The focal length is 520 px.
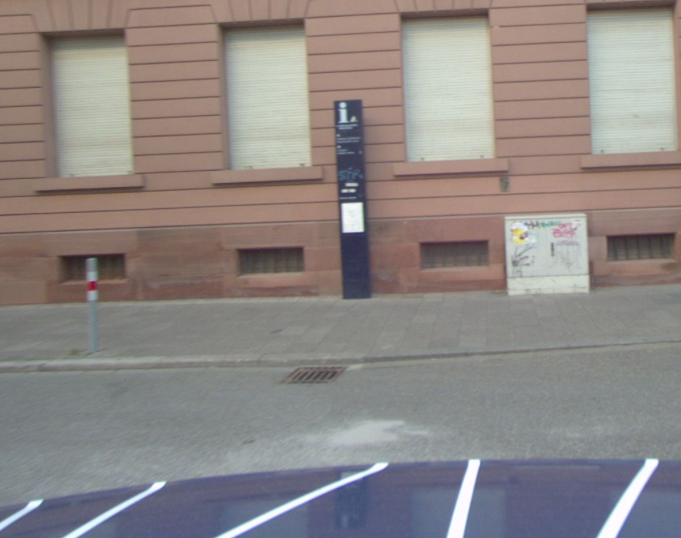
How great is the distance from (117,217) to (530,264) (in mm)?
6095

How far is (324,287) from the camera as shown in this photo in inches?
317

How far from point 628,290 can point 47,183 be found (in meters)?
8.76

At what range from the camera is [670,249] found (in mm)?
6733

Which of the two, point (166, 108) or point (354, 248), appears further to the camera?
point (166, 108)

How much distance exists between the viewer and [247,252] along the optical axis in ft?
27.2

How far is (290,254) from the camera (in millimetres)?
8130

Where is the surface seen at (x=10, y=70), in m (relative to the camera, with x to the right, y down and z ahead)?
(-4.67, -2.99, 8.92)

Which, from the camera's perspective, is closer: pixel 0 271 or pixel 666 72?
pixel 666 72

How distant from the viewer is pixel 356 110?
7.51 metres

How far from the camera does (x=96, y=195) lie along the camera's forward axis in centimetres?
873

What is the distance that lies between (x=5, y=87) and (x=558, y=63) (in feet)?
26.6

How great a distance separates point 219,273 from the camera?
8.45 metres

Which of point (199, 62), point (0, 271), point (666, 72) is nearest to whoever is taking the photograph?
point (666, 72)

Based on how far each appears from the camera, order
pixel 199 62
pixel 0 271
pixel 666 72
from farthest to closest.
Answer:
pixel 0 271, pixel 199 62, pixel 666 72

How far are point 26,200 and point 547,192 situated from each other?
770 cm

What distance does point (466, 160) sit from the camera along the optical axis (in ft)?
24.4

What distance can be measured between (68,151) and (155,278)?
2.42 m

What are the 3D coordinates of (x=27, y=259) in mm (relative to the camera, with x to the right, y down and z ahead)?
(-4386, -225, 9234)

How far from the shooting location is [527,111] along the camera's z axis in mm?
6885

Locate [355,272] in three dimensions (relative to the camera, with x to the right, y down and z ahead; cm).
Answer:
(28, 4, 758)

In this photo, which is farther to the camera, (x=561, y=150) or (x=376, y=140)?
(x=376, y=140)

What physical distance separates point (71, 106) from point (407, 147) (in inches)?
203
